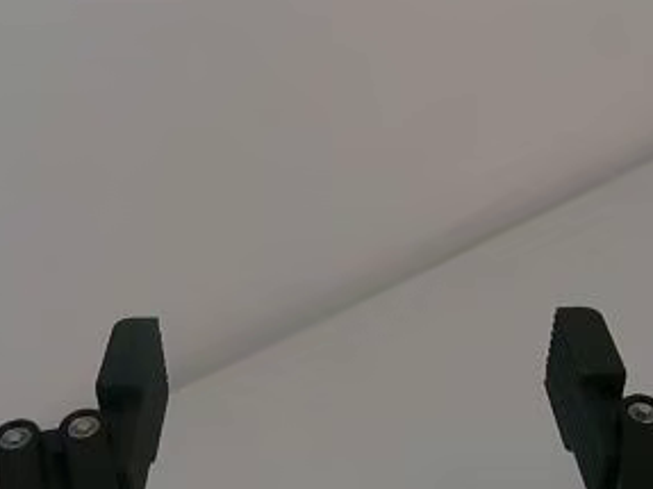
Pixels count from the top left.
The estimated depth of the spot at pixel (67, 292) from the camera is 38 cm.
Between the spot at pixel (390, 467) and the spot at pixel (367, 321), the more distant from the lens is the spot at pixel (367, 321).
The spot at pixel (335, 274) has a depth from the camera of 44 cm.
